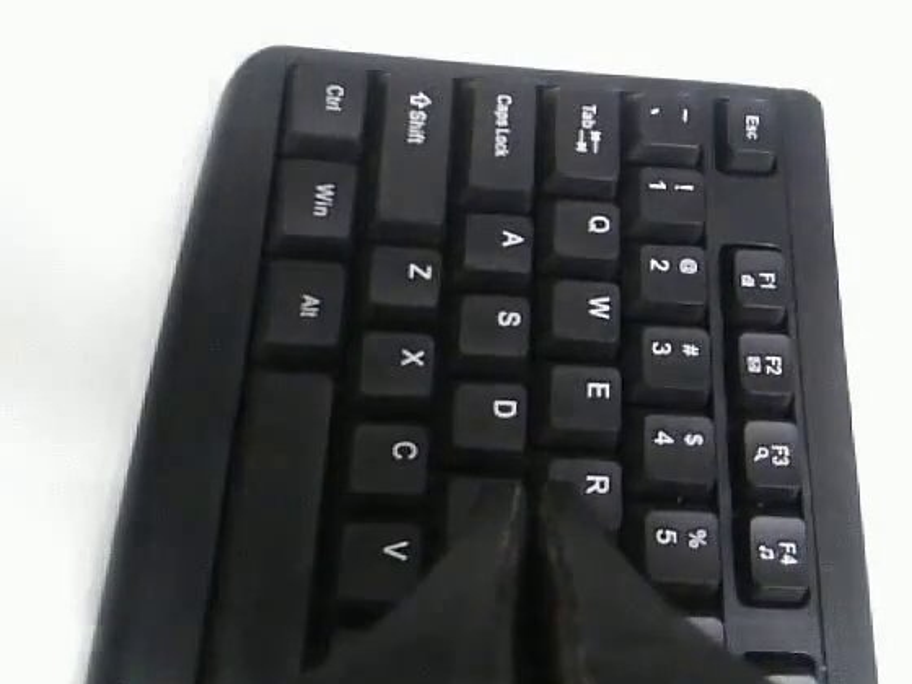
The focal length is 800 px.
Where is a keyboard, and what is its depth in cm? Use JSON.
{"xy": [464, 280], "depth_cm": 16.9}
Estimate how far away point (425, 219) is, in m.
0.17
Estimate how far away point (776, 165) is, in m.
0.19
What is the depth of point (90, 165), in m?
0.18
